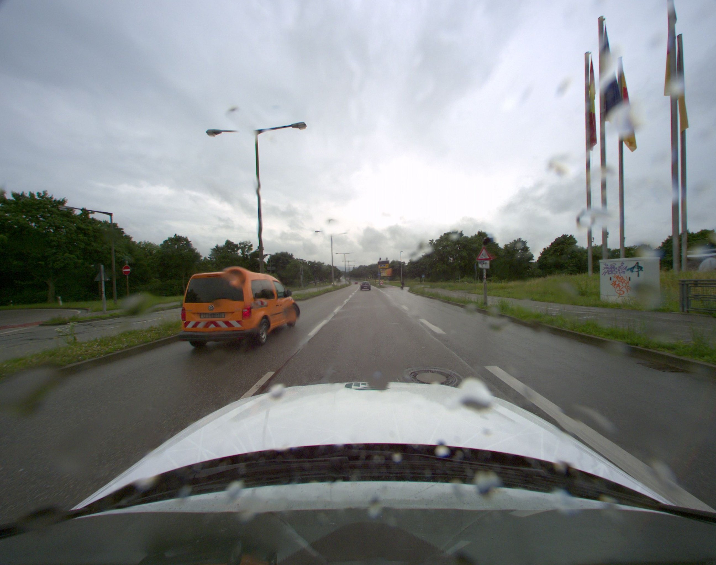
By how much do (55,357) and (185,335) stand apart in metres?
2.30

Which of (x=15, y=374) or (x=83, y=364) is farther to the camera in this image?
(x=83, y=364)

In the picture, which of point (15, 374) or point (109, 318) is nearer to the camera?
point (15, 374)

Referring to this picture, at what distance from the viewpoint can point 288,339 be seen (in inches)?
273

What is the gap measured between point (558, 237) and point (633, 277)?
67.7 m

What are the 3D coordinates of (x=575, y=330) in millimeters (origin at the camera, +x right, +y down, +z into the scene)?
(5562, 1288, 7007)

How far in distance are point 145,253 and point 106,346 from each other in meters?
70.6

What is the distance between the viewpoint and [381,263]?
199 feet

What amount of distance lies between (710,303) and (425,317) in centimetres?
843

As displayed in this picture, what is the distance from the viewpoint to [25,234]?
3132 centimetres

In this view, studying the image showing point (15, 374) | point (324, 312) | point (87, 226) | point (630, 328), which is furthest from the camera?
point (87, 226)

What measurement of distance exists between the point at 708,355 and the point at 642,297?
8.92 metres

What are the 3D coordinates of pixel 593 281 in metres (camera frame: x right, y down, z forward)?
(13.60, 0.04, 15.82)

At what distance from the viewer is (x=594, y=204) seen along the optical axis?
22.7 metres

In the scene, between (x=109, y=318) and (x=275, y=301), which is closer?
(x=275, y=301)

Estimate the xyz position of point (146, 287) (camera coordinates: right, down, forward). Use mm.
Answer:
(-40561, 1265, 50223)

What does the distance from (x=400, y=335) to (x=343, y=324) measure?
2.46 metres

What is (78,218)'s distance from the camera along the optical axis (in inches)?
1443

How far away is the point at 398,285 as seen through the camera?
64.7 m

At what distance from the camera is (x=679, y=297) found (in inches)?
334

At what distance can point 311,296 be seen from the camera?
2453cm

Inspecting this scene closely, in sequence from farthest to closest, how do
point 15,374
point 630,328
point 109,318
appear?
point 109,318 > point 630,328 > point 15,374

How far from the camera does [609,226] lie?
1978 centimetres
